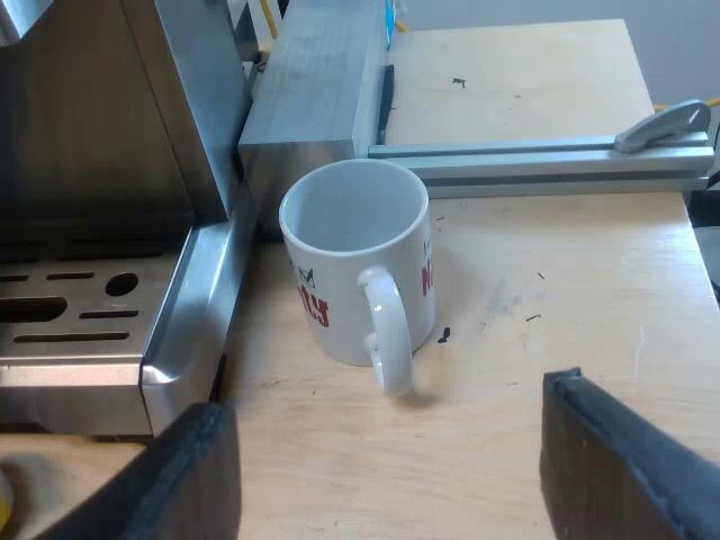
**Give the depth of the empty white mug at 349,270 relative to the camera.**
roughly 34.8 centimeters

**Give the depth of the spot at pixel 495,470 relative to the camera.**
roughly 35.4 centimeters

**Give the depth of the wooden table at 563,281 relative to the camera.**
roughly 44.2 centimeters

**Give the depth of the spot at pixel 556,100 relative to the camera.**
roughly 59.2 centimeters

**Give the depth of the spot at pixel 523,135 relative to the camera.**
roughly 56.0 centimeters

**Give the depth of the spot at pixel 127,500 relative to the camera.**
roughly 8.3 centimeters

